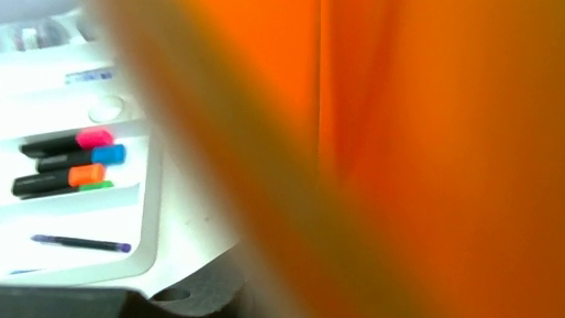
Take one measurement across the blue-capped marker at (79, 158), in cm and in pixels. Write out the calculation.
Physical span ≈ 10.7 cm
Opposite edges: (37, 164), (124, 153)
Span in the image = √((124 − 37)² + (164 − 153)²) = 88 px
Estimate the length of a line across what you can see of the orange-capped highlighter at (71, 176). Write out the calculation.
Physical span ≈ 10.8 cm
Opposite edges: (12, 188), (104, 171)
Span in the image = √((104 − 12)² + (188 − 171)²) = 94 px
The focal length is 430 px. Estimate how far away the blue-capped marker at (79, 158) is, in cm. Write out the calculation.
Depth = focal length × physical span ÷ span in the image = 430 × 10.7 ÷ 88 = 52.3 cm
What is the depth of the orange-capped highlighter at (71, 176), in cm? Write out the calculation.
Depth = focal length × physical span ÷ span in the image = 430 × 10.8 ÷ 94 = 49.4 cm
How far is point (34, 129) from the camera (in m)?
0.569
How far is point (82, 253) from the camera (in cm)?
46.0
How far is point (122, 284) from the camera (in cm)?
44.1
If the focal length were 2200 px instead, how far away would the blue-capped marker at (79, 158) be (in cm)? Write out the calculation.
Depth = focal length × physical span ÷ span in the image = 2200 × 10.7 ÷ 88 = 267.5 cm
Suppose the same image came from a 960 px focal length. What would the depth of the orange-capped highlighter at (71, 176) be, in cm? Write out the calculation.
Depth = focal length × physical span ÷ span in the image = 960 × 10.8 ÷ 94 = 110.3 cm
